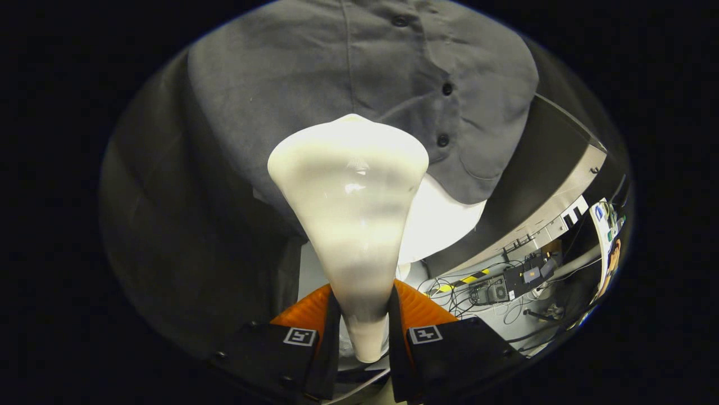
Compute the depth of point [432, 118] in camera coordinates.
~6.7 inches

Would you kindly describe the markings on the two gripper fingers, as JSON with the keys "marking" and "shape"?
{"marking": "black and white printed tag", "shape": "square"}

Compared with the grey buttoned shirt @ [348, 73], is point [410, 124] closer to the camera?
Nope

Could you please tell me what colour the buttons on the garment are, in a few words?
Black or very dark

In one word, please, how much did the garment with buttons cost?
Unknown

